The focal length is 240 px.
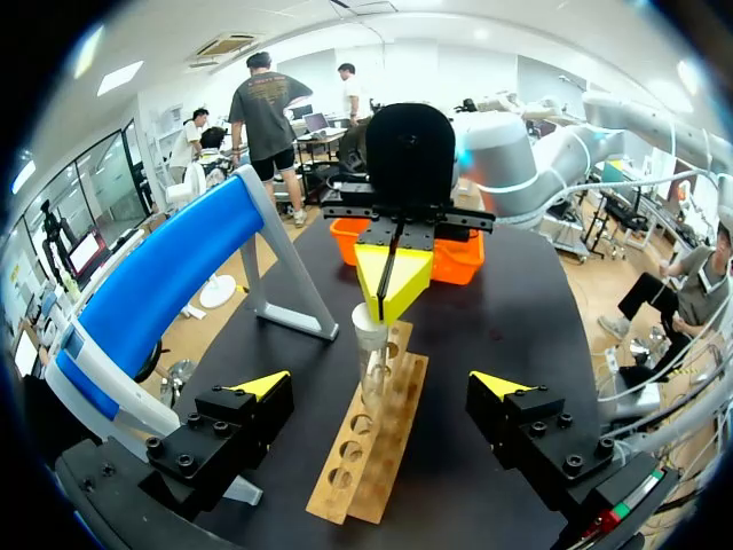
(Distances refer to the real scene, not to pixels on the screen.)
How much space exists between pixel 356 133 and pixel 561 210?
2.049 metres

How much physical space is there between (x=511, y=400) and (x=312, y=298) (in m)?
0.299

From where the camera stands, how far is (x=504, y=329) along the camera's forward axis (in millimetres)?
379

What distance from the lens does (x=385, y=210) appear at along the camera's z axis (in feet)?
0.570

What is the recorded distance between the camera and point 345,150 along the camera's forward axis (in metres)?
1.998

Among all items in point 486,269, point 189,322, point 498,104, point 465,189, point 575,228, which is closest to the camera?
point 486,269

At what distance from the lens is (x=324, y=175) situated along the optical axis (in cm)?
211.6

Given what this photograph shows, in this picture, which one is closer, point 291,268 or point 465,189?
point 291,268

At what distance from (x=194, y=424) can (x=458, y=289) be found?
45.6 centimetres

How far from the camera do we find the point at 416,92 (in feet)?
11.605

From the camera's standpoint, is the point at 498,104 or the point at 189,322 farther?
the point at 189,322

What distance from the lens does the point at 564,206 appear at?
158.0 cm

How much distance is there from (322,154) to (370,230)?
386.2cm

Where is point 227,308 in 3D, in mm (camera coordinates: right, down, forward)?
(-1072, 157, 1496)

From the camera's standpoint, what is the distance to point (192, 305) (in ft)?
4.949

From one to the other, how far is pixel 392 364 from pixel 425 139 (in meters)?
0.218

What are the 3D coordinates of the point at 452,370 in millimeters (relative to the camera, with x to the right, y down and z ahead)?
(111, 124, 333)

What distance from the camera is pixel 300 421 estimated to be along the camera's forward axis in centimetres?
28.2

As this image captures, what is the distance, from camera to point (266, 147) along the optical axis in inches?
56.93

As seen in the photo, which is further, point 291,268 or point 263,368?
point 263,368

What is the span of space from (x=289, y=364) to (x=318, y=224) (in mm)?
422

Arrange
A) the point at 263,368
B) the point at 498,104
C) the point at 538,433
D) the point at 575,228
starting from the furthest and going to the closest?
1. the point at 575,228
2. the point at 498,104
3. the point at 263,368
4. the point at 538,433

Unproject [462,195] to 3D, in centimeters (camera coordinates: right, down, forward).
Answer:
(99.2, -107.5, 259.7)
